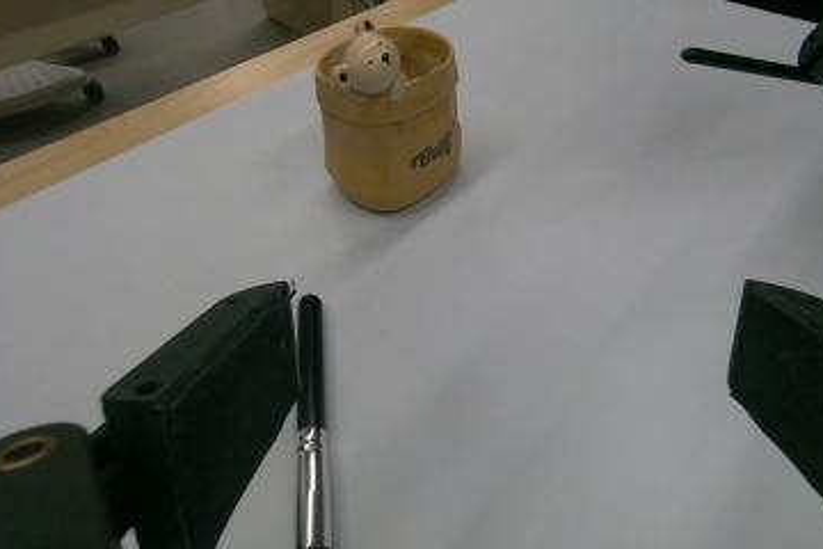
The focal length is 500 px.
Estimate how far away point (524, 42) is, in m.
0.44
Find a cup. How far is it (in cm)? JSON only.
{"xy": [392, 113], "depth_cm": 25.2}
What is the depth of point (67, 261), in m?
0.28
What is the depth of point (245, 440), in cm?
7.6
